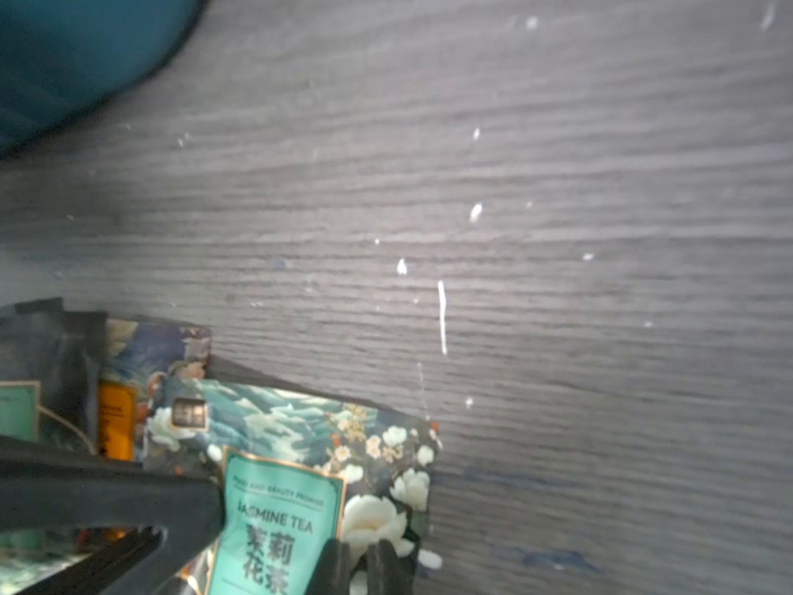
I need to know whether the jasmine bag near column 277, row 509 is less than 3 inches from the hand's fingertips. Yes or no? yes
